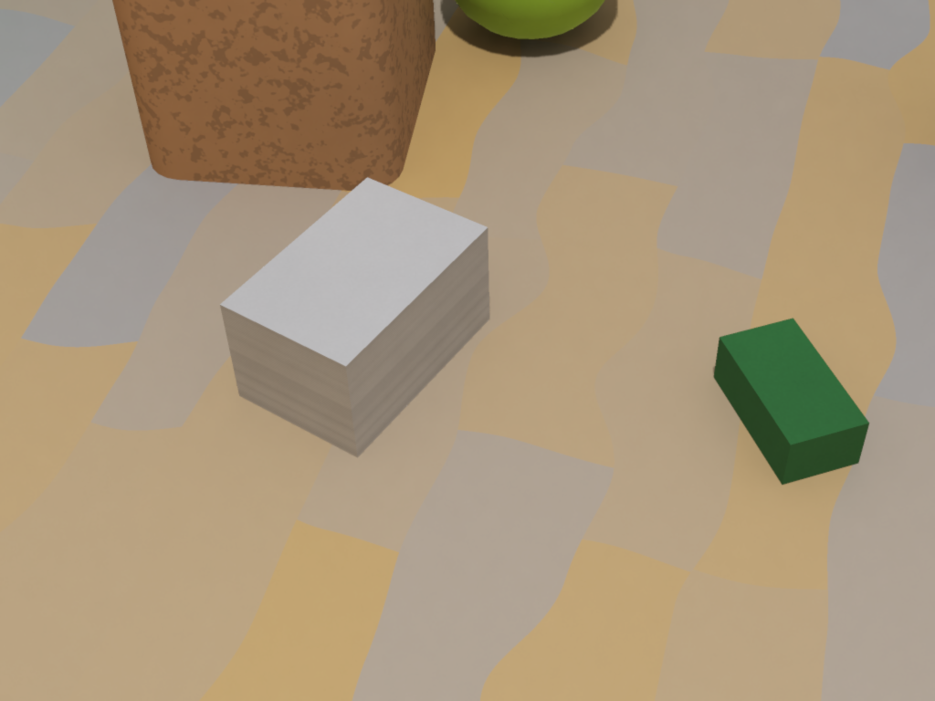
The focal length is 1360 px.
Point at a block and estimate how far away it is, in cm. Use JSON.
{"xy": [790, 401], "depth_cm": 32.8}
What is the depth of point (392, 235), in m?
0.348
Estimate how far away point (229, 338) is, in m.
0.338
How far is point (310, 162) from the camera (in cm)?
40.8
